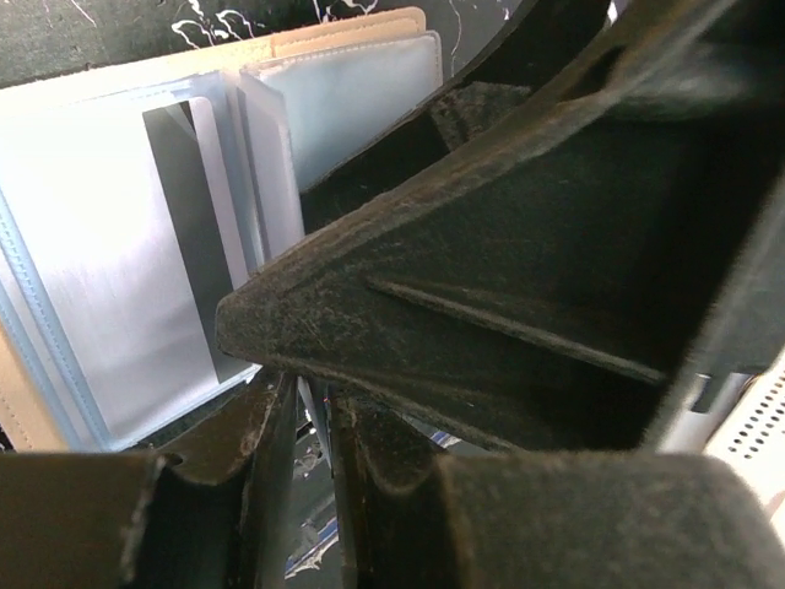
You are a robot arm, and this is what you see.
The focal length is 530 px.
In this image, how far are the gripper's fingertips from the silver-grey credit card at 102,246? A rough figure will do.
approx. 6 centimeters
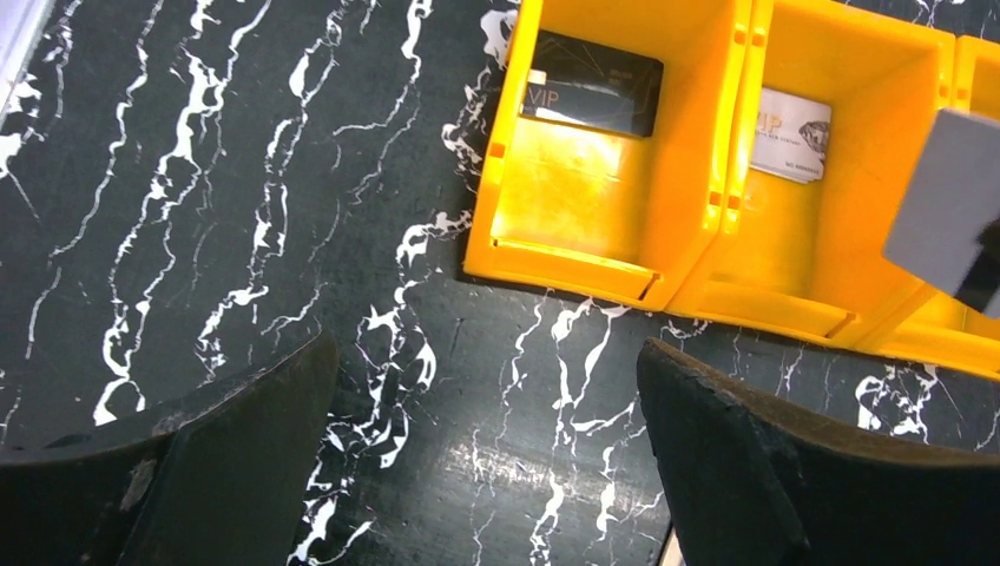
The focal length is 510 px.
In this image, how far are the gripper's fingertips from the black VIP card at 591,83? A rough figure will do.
approx. 25 centimeters
